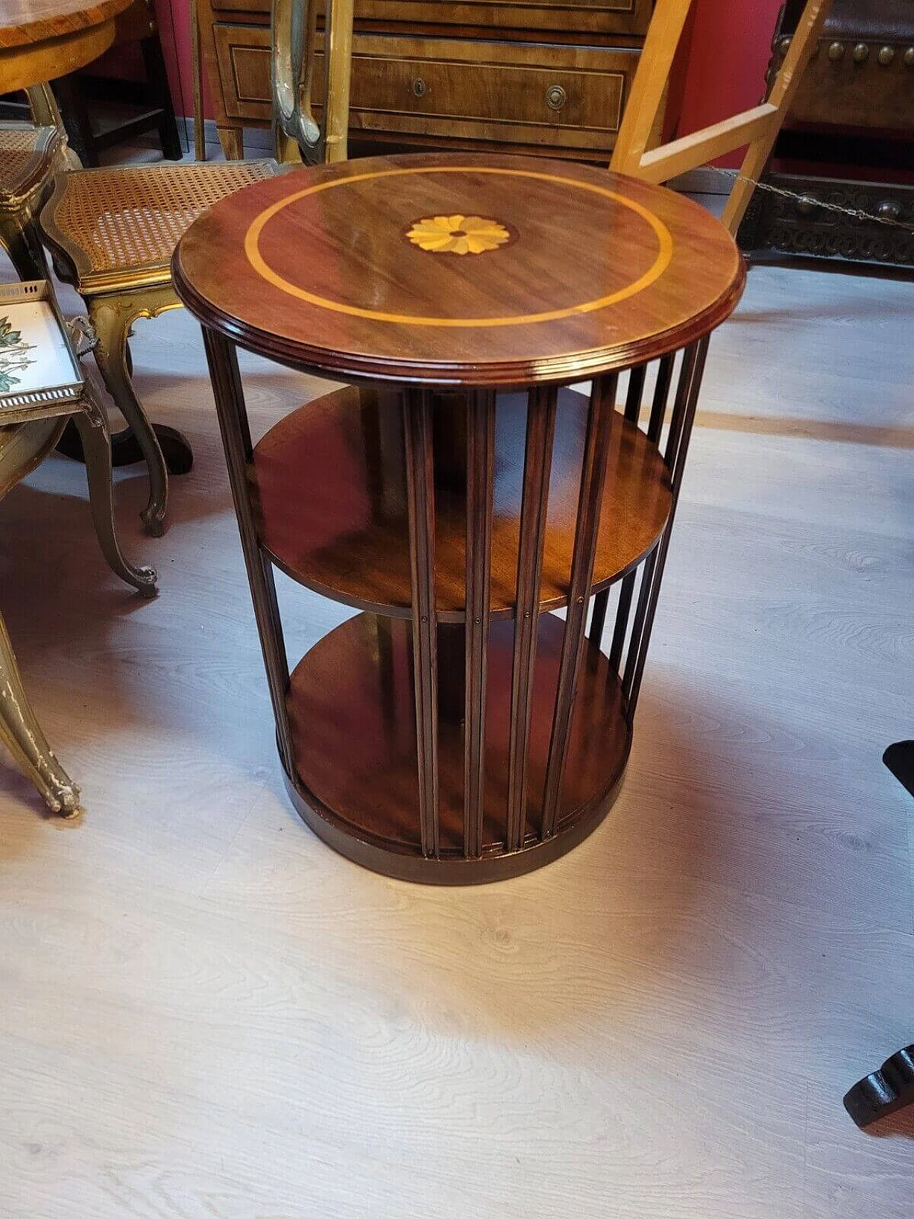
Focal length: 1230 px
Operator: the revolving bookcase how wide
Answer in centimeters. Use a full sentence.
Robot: The width of the revolving bookcase is 45.0 cm.
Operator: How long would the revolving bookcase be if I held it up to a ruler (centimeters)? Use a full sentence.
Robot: The span of the revolving bookcase along its longest direction is 72.5 cm.
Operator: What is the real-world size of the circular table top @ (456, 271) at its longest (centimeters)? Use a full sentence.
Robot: The estimated length of the circular table top @ (456, 271) is 52.1 cm.
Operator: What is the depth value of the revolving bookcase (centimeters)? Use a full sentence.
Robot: The depth of the revolving bookcase is 129.7 cm.
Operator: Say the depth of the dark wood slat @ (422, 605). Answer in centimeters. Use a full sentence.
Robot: Relative to the camera, the dark wood slat @ (422, 605) sits at a depth of 114.1 cm.
